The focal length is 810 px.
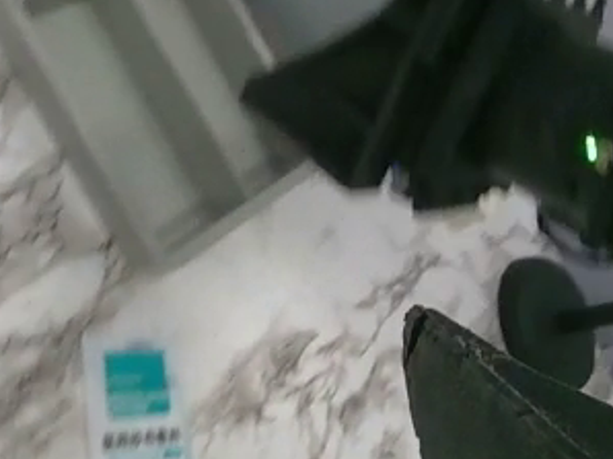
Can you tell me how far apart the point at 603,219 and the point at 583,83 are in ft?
0.138

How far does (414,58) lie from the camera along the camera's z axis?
0.270 m

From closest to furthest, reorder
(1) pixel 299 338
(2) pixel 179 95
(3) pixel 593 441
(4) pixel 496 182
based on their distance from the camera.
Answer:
(3) pixel 593 441, (4) pixel 496 182, (2) pixel 179 95, (1) pixel 299 338

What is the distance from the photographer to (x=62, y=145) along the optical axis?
1.284ft

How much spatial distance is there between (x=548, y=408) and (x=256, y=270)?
0.371 meters

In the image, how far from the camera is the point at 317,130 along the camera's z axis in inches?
12.25

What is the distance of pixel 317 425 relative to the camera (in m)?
0.464

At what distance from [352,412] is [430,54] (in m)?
0.276

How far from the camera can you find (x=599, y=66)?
25.9 centimetres

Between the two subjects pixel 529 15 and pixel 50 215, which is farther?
pixel 50 215

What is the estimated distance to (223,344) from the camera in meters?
0.433

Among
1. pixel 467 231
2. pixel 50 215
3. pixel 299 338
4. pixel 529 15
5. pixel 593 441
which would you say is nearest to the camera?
pixel 593 441

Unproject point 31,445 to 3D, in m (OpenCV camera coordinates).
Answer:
(-0.122, 0.096, 0.345)

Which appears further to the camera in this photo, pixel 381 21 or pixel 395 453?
pixel 395 453

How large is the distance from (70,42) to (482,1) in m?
0.236

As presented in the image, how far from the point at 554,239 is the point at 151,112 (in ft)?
1.308

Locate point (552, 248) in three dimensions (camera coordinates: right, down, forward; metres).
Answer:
(0.204, 0.015, 0.700)

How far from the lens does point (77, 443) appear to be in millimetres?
360

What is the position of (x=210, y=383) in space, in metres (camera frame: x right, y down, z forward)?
(-0.051, 0.081, 0.421)

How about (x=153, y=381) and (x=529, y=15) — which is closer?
(x=529, y=15)

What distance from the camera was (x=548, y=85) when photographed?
0.858 feet

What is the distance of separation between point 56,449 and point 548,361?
0.393 metres

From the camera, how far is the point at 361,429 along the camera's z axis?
487mm
